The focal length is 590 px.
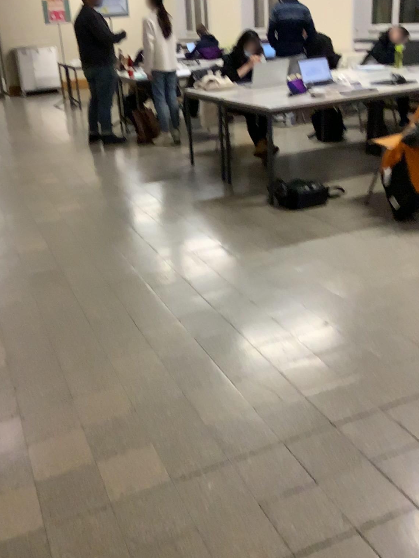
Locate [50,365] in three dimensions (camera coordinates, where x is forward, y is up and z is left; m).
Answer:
(2.57, -0.37, 0.69)

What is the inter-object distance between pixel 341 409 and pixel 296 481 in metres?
0.40

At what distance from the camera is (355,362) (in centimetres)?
244

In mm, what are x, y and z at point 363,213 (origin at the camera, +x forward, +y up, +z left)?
(4161, 465, -1083)

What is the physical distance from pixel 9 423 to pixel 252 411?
91cm

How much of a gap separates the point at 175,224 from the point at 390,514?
2773 millimetres

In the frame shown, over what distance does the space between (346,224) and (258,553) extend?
8.87 ft

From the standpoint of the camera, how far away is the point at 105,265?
11.7ft

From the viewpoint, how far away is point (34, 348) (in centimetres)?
271

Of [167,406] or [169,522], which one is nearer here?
[169,522]

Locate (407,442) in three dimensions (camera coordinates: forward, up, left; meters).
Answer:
(2.00, -0.54, -0.66)

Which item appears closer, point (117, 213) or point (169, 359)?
point (169, 359)

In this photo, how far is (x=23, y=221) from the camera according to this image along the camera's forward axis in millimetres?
4480

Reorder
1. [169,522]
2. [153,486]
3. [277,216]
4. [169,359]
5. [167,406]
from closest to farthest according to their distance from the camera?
[169,522]
[153,486]
[167,406]
[169,359]
[277,216]

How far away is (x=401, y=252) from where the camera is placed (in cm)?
347

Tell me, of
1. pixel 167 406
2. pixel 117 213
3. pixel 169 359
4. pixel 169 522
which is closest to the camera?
pixel 169 522

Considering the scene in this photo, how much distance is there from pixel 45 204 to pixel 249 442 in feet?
11.1

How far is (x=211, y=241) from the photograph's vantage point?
384cm

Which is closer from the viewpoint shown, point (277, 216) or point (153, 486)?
point (153, 486)

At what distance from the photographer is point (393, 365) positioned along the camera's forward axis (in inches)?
94.6

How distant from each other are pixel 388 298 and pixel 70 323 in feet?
5.16

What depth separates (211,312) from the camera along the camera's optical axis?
2.91 metres

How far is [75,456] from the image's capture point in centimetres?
203
